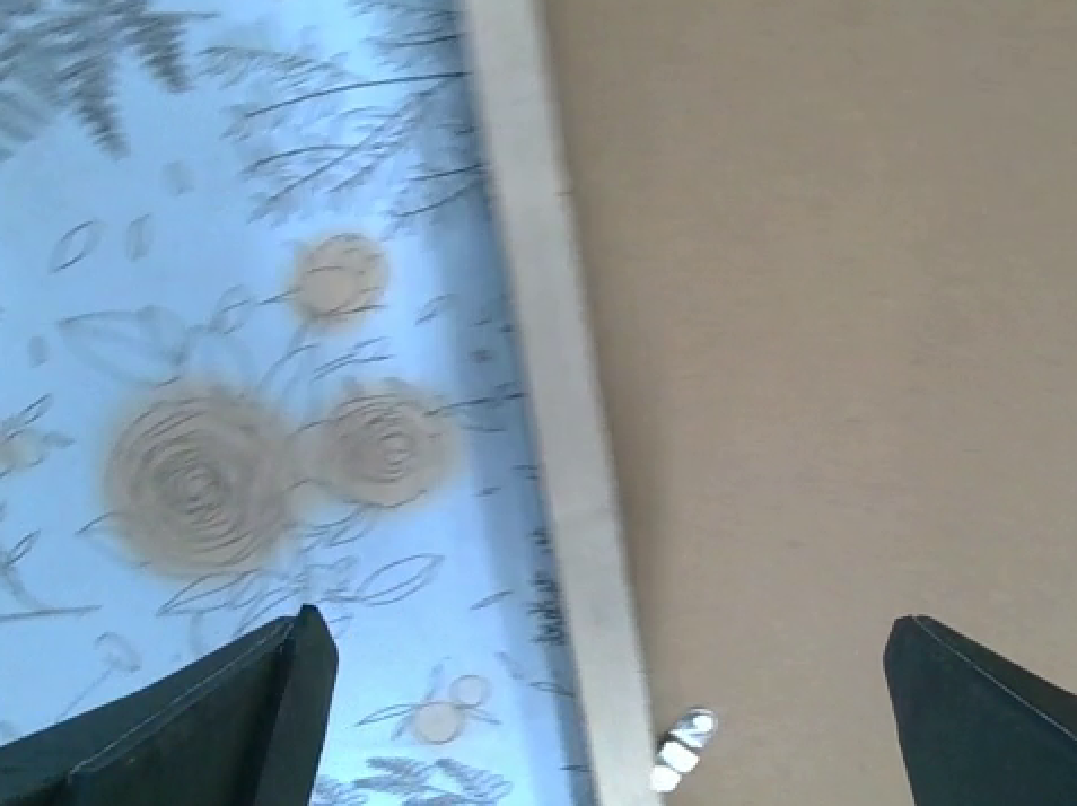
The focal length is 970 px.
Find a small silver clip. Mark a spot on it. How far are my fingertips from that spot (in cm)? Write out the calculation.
Where the fingertips would meet: at (609, 627), depth: about 14.9 cm
Small silver clip: at (680, 743), depth: about 24.1 cm
Forward = object depth - fingertip depth = 24.1 - 14.9 = 9.2 cm
Right of the fingertips: about 1.6 cm
Down from the fingertips: about 4.1 cm
Distance = sqrt(forward^2 + right^2 + down^2) = sqrt(9.2^2 + 1.6^2 + 4.1^2) = 10.2 cm
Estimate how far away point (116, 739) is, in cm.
9.2
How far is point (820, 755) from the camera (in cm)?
25.0
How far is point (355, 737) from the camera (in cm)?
23.1
